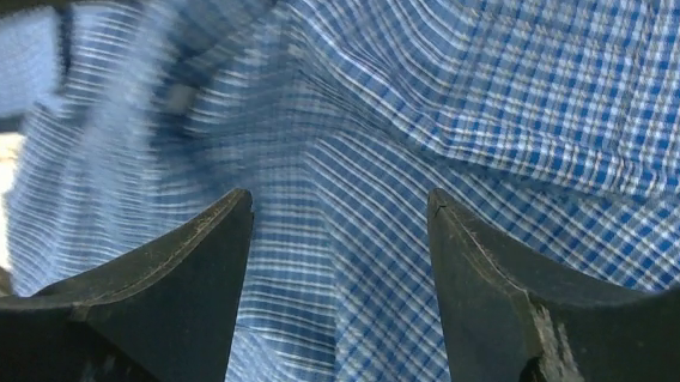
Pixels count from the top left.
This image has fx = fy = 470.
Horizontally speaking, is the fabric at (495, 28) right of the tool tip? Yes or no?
Yes
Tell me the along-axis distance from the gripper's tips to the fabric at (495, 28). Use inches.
3.0
